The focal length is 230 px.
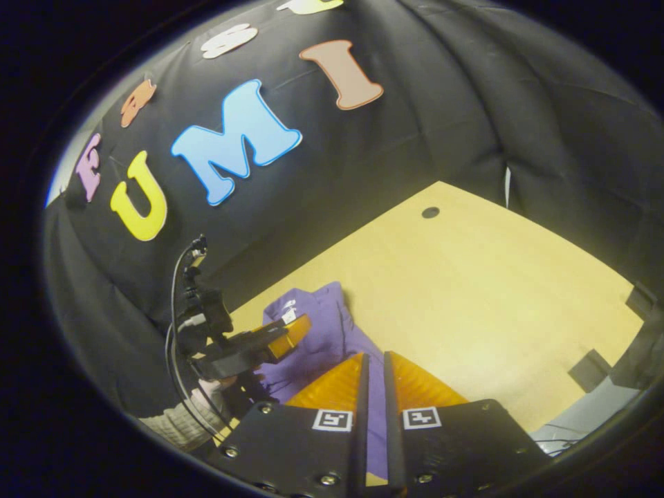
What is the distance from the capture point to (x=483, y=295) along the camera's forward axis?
0.323 meters

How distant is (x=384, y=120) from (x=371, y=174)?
0.207 meters

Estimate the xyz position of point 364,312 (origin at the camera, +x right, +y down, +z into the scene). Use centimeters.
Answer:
(6.7, 15.9, 46.1)

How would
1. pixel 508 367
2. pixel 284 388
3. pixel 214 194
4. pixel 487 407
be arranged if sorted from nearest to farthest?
pixel 487 407 → pixel 508 367 → pixel 284 388 → pixel 214 194

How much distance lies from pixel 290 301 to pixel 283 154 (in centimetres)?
46.5

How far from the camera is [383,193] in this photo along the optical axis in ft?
2.261

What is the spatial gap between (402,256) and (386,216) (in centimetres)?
23.8

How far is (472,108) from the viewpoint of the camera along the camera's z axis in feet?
1.671

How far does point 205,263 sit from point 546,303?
94.0 cm

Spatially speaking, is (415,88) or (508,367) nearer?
(508,367)

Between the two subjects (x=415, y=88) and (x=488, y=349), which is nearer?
(x=488, y=349)

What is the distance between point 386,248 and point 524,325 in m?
0.416

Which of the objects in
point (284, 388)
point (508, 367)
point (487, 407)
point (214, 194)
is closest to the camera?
point (487, 407)

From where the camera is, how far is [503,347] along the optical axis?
0.230m

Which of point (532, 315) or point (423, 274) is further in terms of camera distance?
point (423, 274)

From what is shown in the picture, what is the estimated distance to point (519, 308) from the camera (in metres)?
0.259

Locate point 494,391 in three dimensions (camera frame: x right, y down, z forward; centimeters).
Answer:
(21.4, 23.3, 18.5)

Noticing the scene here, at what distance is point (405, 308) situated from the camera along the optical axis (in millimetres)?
409

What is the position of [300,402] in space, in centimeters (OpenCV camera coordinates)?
(-2.0, 8.4, 8.4)

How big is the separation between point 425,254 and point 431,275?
0.080 meters

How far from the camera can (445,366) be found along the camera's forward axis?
266 millimetres

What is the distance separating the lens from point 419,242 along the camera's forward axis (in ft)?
1.765

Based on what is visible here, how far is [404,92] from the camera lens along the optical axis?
498 millimetres
